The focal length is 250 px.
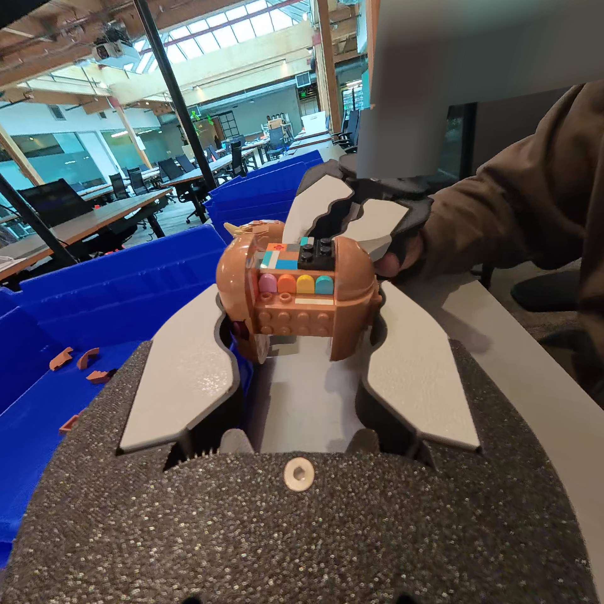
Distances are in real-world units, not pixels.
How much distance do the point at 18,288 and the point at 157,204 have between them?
5.213 feet

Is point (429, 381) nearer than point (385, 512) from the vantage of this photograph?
No

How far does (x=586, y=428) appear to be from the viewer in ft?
0.573

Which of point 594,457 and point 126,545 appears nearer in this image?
point 126,545

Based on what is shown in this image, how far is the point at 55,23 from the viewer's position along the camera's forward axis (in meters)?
4.150

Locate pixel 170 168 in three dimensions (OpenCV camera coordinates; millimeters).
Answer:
(-2197, -2234, 4229)

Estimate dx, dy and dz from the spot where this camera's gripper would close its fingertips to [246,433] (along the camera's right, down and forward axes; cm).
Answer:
(-4.9, 12.6, 8.0)

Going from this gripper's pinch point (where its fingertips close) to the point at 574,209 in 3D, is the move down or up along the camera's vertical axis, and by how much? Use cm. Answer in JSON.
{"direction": "up", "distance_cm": 9.8}

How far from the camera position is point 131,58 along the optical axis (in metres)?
4.545

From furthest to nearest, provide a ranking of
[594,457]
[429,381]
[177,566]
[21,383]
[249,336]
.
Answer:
[21,383] > [594,457] > [249,336] > [429,381] > [177,566]

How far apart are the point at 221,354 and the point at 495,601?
0.075 meters

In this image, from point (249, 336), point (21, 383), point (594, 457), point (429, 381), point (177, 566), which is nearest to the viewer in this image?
point (177, 566)

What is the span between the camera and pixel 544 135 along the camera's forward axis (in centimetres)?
29.3

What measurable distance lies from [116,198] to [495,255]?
6367 millimetres

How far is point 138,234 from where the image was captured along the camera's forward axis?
4.640 meters

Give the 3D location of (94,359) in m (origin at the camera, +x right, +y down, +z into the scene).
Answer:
(-0.247, 0.068, 0.301)

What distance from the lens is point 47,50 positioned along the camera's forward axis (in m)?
4.431

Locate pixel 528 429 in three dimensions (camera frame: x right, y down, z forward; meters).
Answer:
(0.055, 0.031, 0.061)

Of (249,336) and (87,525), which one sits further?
(249,336)

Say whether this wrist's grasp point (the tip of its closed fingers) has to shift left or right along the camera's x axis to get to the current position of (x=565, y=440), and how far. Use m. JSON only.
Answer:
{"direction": "right", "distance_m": 0.179}

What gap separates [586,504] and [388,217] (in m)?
0.202

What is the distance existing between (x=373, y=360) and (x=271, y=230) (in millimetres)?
124

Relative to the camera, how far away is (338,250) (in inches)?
3.67

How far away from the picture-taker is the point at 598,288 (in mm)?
273

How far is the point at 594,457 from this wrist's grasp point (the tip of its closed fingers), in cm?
21.7

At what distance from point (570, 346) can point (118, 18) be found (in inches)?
280.44

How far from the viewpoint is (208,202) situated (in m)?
0.716
